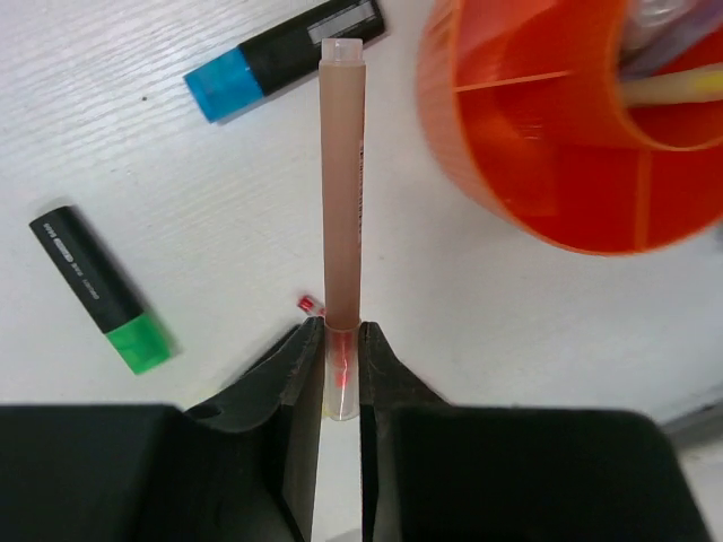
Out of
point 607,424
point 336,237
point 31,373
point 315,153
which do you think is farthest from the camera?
point 31,373

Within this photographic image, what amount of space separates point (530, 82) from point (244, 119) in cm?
14.4

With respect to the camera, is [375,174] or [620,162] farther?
[375,174]

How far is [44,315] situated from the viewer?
264 millimetres

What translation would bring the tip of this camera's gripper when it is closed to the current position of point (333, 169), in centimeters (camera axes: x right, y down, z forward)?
(0.0, -4.4, -3.7)

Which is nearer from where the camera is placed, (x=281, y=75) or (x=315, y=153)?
(x=281, y=75)

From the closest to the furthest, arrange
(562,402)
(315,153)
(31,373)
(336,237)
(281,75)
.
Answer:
(336,237), (281,75), (315,153), (31,373), (562,402)

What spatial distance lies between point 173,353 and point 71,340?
0.201 feet

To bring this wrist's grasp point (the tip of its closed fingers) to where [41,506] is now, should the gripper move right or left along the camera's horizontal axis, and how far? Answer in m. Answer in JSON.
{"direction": "left", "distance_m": 0.016}

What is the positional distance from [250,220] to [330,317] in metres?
0.139

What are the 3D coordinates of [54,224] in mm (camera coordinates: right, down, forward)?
(-163, -29, 236)

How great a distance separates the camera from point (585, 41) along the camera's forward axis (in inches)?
5.70

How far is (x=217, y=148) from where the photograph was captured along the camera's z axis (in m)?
0.242

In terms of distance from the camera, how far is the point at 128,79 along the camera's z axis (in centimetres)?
22.7

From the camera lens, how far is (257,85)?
21.9 cm

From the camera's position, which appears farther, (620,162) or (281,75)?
(281,75)

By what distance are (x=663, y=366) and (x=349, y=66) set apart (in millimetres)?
327

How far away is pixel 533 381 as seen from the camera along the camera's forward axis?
12.10 inches

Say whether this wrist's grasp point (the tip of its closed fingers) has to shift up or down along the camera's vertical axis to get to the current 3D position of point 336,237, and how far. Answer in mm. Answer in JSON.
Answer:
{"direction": "up", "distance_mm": 28}

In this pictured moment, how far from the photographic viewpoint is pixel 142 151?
0.784 ft

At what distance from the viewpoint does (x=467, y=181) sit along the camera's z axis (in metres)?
0.188

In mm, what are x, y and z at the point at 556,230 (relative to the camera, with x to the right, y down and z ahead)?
(90, -21, 199)

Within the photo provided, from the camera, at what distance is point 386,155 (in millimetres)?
250

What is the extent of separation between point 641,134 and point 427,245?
0.140 meters

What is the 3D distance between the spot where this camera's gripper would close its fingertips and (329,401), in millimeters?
27

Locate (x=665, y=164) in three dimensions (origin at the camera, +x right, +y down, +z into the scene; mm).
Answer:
(151, -56, 214)

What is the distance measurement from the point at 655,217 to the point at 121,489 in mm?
227
